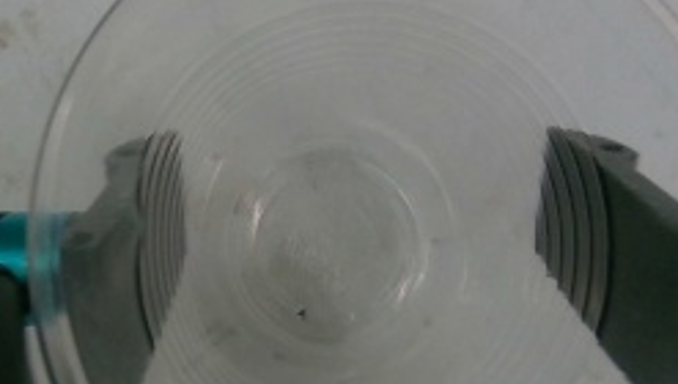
real distance the spot at pixel (x=484, y=23) to the spot at pixel (x=621, y=133) (cm): 4.7
est. distance the spot at pixel (x=591, y=48) to the spot at pixel (x=388, y=294) (cm): 9.0
estimated depth of the spot at pixel (x=388, y=294) (cm): 14.8
sensor-to-spot at pixel (x=454, y=31) distance (cm): 16.4
measured depth of the spot at pixel (x=457, y=58) (cm): 16.2
depth reading for the spot at pixel (x=528, y=182) (cm): 15.6
depth at the spot at pixel (x=484, y=23) (cm): 16.5
the spot at pixel (x=591, y=48) camera distance (cm): 16.8
